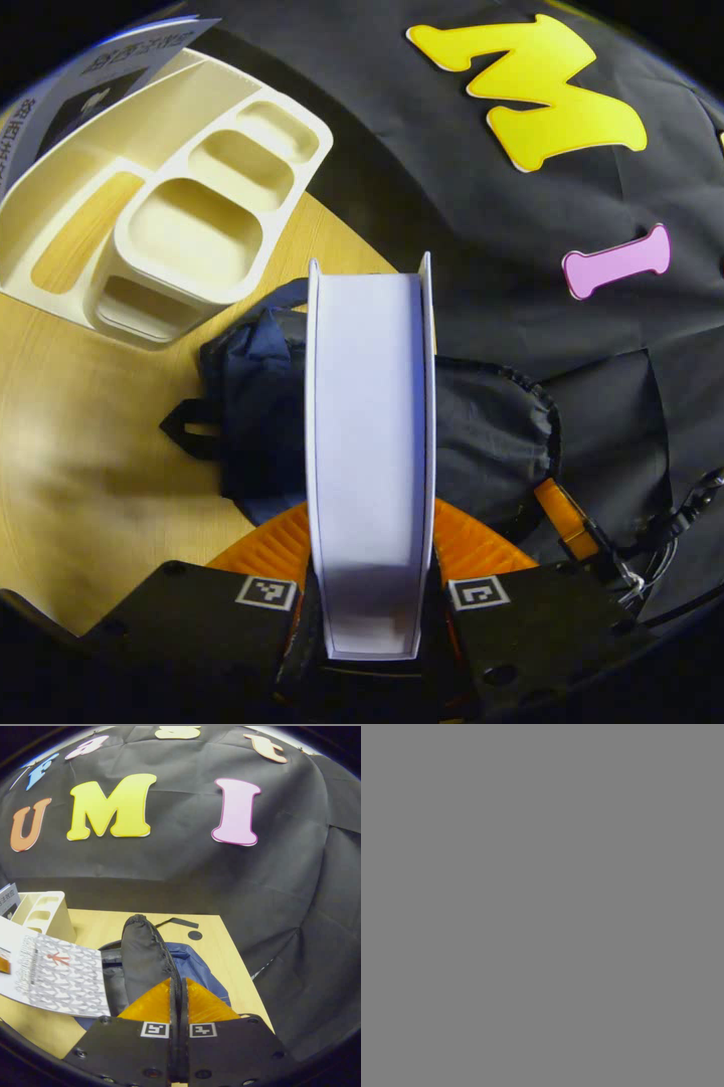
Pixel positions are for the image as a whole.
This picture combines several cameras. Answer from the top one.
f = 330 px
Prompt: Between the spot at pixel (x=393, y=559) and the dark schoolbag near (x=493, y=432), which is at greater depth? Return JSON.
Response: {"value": "dark schoolbag near (x=493, y=432)"}

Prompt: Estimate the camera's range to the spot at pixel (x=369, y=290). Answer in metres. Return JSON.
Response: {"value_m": 0.105}

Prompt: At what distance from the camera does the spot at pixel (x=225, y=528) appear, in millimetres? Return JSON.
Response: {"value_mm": 252}

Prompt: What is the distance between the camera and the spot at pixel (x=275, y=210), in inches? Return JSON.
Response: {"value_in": 7.8}

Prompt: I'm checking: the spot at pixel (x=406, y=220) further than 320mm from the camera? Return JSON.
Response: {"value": true}

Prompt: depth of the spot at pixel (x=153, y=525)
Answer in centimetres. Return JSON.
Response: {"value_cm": 19.8}

